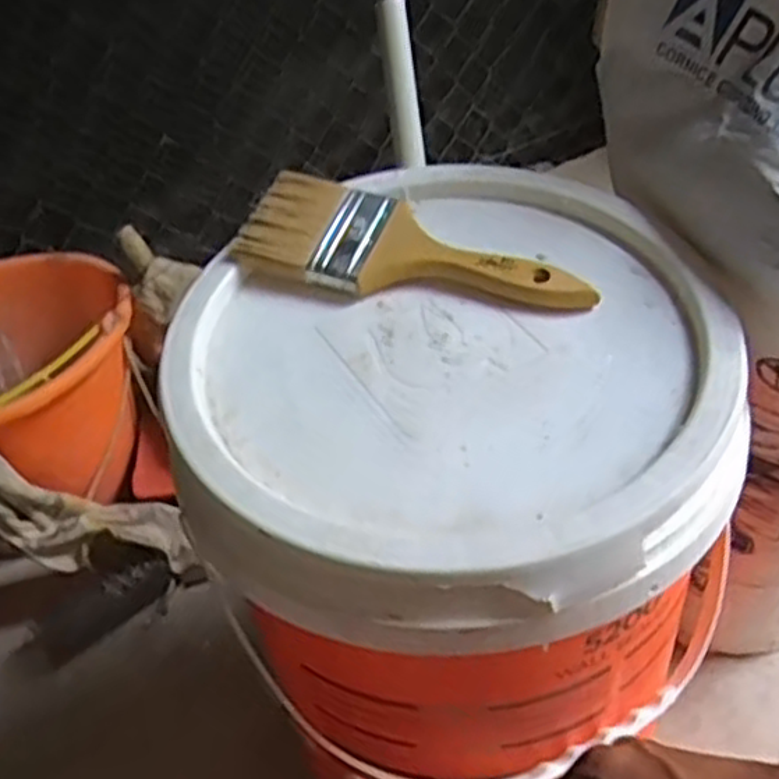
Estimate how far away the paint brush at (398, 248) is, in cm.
51.6
